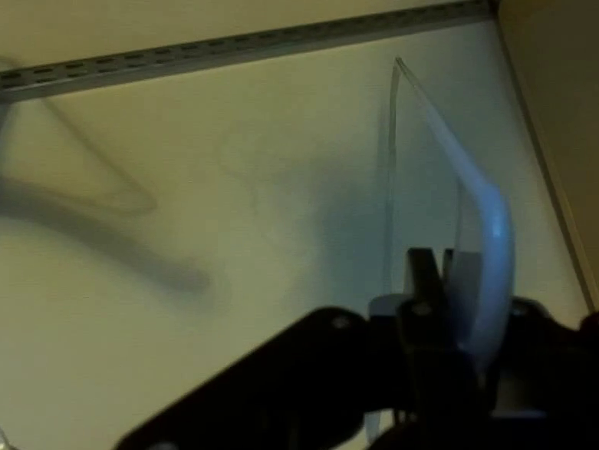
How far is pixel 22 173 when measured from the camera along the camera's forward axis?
0.63m

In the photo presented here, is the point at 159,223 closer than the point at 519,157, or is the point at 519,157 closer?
the point at 159,223

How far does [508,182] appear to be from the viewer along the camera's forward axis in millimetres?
772

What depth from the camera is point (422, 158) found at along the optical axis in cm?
74.4

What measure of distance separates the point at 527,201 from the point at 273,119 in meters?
0.37

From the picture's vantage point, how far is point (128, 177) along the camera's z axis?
25.68 inches

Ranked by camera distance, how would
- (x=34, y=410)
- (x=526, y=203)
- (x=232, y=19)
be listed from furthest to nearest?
1. (x=526, y=203)
2. (x=232, y=19)
3. (x=34, y=410)

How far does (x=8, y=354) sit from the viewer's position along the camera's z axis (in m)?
0.60

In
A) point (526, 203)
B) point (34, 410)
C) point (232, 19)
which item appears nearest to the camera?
point (34, 410)

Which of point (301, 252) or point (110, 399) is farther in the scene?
point (301, 252)

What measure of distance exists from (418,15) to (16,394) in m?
0.67

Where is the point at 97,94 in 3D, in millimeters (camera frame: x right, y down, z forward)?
(-229, -148, 654)

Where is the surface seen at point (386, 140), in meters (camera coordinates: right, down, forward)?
(0.116, -0.111, 0.735)

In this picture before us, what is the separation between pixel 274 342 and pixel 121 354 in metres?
0.56

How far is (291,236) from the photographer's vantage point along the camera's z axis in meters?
0.69

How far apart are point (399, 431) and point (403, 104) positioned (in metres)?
0.69

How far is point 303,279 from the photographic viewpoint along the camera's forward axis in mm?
685

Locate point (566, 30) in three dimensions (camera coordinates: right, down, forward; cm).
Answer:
(33.3, -24.3, 68.6)

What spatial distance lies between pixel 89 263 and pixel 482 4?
0.63 meters

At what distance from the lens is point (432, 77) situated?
2.505 ft

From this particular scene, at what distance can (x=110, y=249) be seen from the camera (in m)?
0.64

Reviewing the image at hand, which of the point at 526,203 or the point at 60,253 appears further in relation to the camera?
the point at 526,203

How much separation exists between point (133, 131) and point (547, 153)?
55.2cm
